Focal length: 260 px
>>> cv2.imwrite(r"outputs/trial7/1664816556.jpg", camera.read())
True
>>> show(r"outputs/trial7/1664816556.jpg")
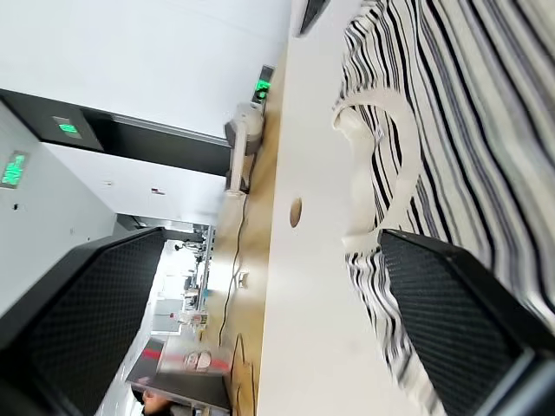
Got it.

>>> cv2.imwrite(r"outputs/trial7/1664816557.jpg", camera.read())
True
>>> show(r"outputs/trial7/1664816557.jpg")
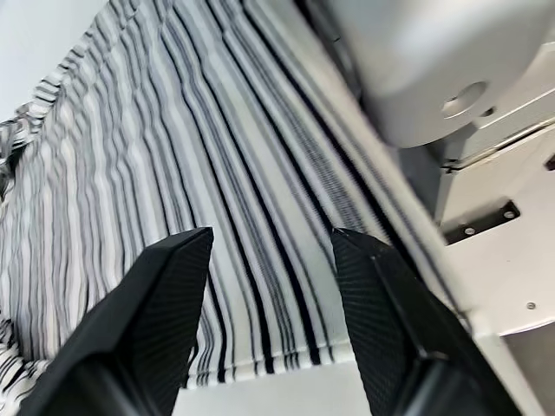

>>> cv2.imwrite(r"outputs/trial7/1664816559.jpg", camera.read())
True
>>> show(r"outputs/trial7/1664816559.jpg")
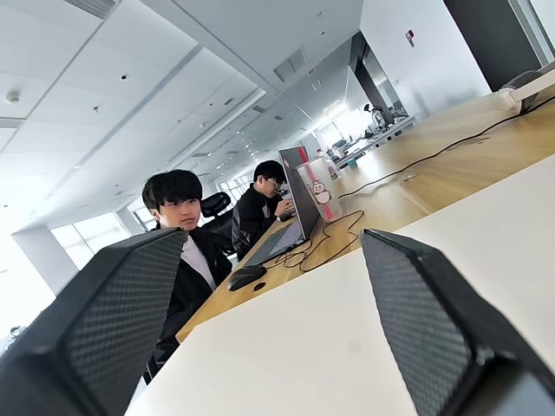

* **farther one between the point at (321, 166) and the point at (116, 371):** the point at (321, 166)
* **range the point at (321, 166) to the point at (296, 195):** 10.8 cm
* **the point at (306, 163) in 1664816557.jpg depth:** 13.4 cm
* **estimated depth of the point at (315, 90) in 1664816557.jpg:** 13.9 cm
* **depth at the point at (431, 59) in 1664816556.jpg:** 18.4 cm
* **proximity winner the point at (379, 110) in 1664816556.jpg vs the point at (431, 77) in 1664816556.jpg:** the point at (431, 77) in 1664816556.jpg
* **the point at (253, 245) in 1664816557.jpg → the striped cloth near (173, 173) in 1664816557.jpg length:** 9.6 cm
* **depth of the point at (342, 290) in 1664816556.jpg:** 25.6 cm
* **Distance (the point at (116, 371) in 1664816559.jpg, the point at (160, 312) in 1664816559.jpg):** 2.0 cm
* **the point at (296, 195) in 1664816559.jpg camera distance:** 74.2 cm
